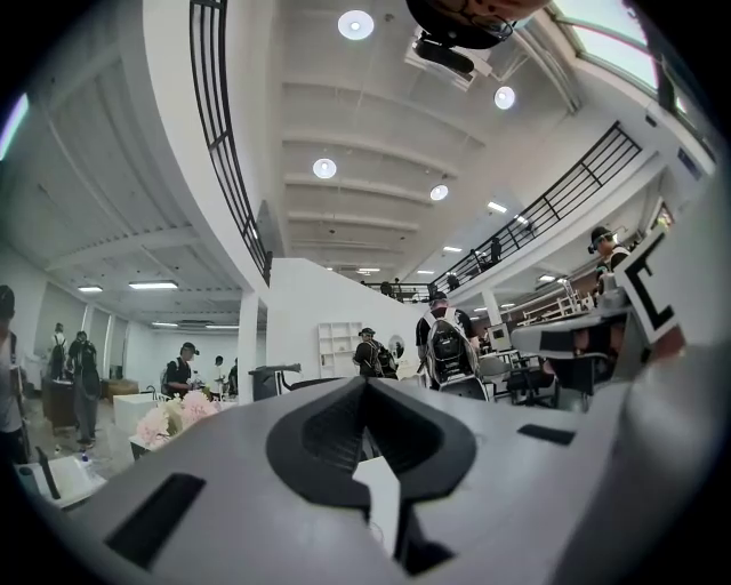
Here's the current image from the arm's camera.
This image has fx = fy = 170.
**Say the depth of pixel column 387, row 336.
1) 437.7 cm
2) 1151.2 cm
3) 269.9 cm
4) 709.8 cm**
1)

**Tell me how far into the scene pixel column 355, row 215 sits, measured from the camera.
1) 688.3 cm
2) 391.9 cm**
1)

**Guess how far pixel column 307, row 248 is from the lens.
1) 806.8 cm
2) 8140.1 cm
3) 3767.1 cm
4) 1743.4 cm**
1)

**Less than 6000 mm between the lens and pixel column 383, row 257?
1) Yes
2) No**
2)

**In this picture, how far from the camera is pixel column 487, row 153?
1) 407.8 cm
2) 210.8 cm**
1)

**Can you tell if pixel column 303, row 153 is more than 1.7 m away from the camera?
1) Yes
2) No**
1)

